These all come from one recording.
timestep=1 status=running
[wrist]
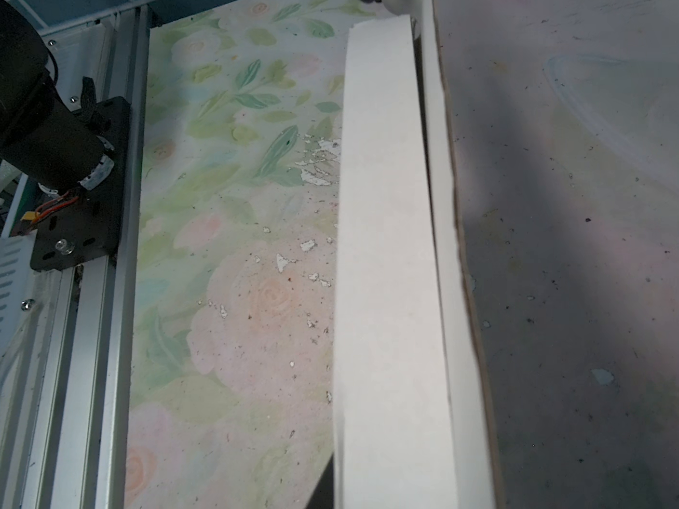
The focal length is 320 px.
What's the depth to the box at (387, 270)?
Looks like 0.080 m.
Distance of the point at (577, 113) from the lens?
About 0.269 m from the camera.
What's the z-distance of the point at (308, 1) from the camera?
The camera is 0.457 m from the point at (308, 1).
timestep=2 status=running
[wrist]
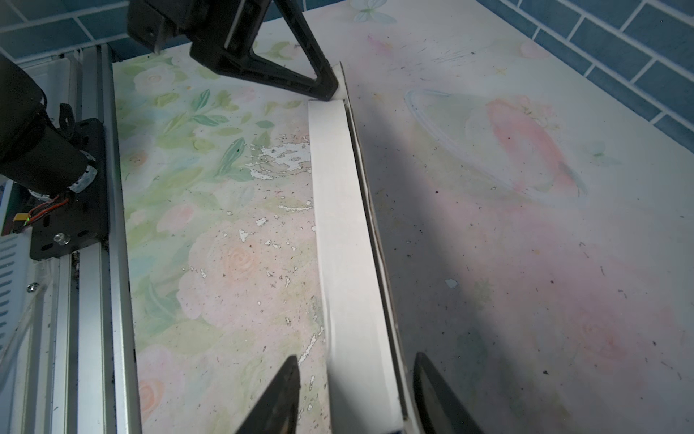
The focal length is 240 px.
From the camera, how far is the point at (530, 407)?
Estimated at 0.213 m.
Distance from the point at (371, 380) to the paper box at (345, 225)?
Best guess: 0.070 m.
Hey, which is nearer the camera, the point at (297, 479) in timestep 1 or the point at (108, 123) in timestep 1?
It looks like the point at (297, 479) in timestep 1 is nearer.
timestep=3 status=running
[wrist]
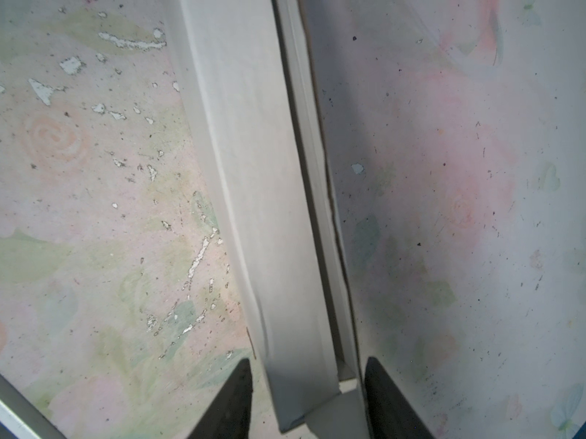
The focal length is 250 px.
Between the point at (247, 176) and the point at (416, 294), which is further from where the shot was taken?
The point at (416, 294) is farther.
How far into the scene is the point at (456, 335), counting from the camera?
Maybe 0.285 m.
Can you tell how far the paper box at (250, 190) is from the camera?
About 0.085 m.
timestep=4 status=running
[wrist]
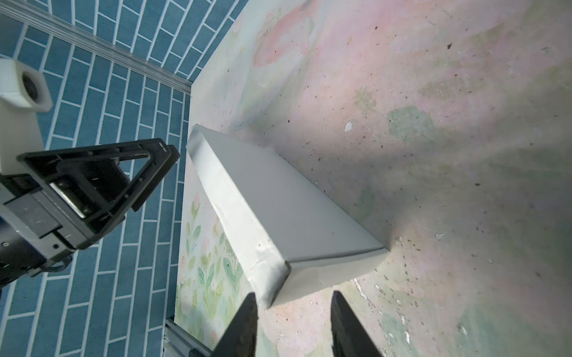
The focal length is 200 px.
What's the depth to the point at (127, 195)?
Depth: 0.160 m.
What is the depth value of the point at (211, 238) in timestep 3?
The depth is 0.205 m.
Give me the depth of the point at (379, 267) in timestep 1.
0.081 m from the camera.
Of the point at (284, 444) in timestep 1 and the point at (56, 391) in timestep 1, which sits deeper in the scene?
Looks like the point at (56, 391) in timestep 1.
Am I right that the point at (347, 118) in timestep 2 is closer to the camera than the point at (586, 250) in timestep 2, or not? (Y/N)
Y
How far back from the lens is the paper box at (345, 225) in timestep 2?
Roughly 0.136 m.
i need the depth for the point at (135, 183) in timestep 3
The point at (135, 183) in timestep 3 sits about 0.189 m away.
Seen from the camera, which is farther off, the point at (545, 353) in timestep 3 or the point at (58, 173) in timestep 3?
The point at (545, 353) in timestep 3 is the more distant one.
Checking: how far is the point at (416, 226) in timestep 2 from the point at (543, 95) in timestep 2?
About 0.320 m.
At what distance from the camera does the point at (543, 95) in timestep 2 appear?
Its depth is about 0.393 m.
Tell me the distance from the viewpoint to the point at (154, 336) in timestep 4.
Roughly 0.562 m from the viewpoint.
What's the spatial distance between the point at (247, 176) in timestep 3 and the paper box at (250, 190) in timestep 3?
Approximately 0.005 m.
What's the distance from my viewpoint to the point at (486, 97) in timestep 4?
It's about 0.155 m away.
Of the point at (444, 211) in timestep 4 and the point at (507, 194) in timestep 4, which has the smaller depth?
The point at (507, 194) in timestep 4.
